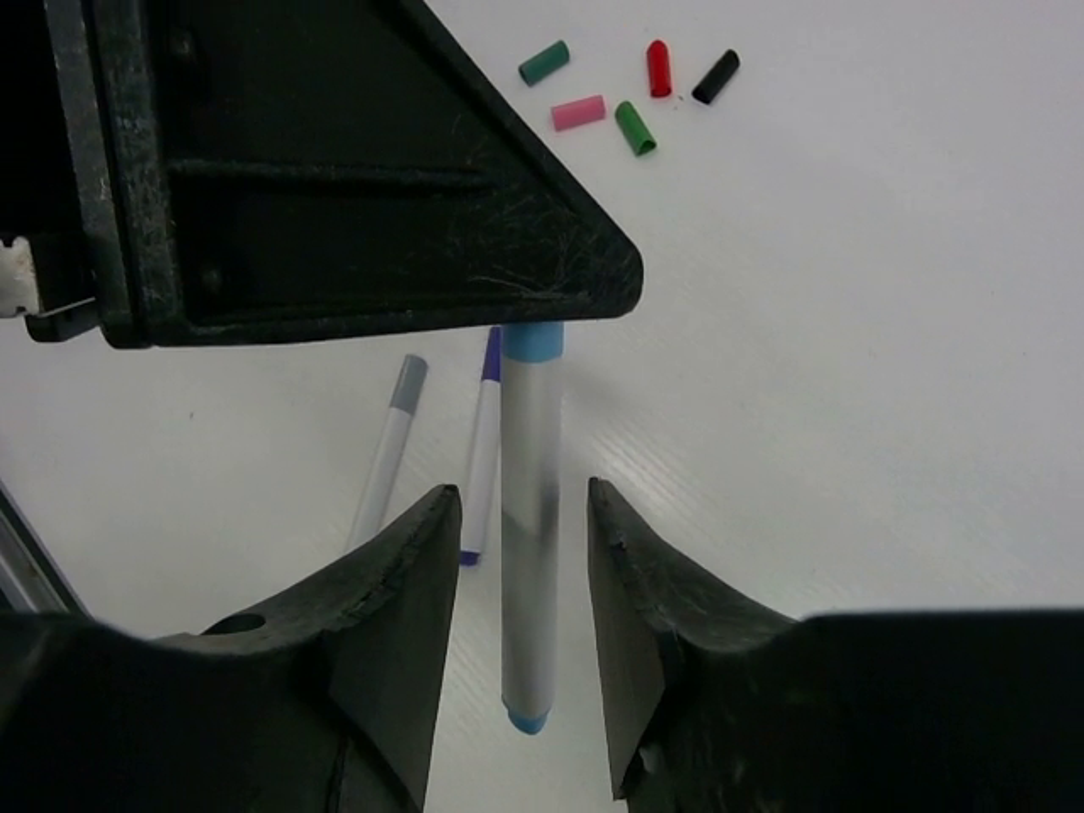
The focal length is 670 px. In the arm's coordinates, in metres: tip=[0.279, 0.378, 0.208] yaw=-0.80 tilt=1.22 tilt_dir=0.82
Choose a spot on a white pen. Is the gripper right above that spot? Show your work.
White pen: at (532, 348)
Going straight down, the gripper lands at: (521, 497)
Gap right in the image: about 0.007 m
Gap up in the image: about 0.026 m
Image right, in the arm's axes = (cos(yaw), sin(yaw)) = (cos(-0.80), sin(-0.80)) = (0.697, -0.717)
Image up, in the arm's axes = (-sin(yaw), cos(yaw)) = (0.717, 0.697)
Move = gap right * image right + gap up * image up = 0.007 * (0.697, -0.717) + 0.026 * (0.717, 0.697) = (0.024, 0.013) m
New position = tip + move = (0.279, 0.378) + (0.024, 0.013) = (0.303, 0.391) m
Distance to move = sqrt(0.024^2 + 0.013^2) = 0.027 m
Lined up (within 0.02 m)? 0.027 >= 0.02, so no
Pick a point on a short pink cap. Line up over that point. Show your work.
Short pink cap: at (581, 110)
Going straight down, the gripper lands at: (521, 497)
Gap right in the image: about 0.006 m
Gap up in the image: about 0.255 m
Image right, in the arm's axes = (cos(yaw), sin(yaw)) = (cos(-0.80), sin(-0.80)) = (0.697, -0.717)
Image up, in the arm's axes = (-sin(yaw), cos(yaw)) = (0.717, 0.697)
Move = gap right * image right + gap up * image up = 0.006 * (0.697, -0.717) + 0.255 * (0.717, 0.697) = (0.187, 0.173) m
New position = tip + move = (0.279, 0.378) + (0.187, 0.173) = (0.466, 0.551) m
Distance to move = sqrt(0.187^2 + 0.173^2) = 0.255 m
Already lined up (within 0.02 m)? 0.255 >= 0.02, so no
